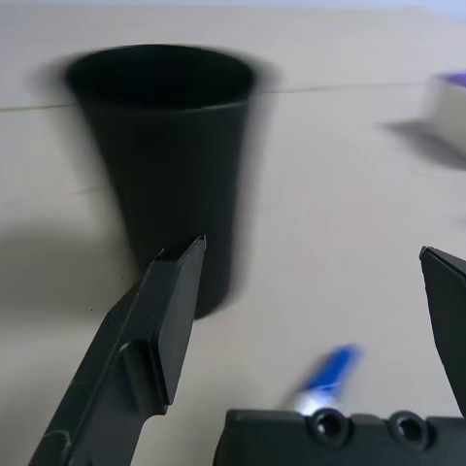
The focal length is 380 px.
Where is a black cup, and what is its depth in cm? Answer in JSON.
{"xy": [148, 121], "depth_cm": 13.2}
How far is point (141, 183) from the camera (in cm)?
15.2
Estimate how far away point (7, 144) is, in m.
0.35
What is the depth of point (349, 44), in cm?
66.5
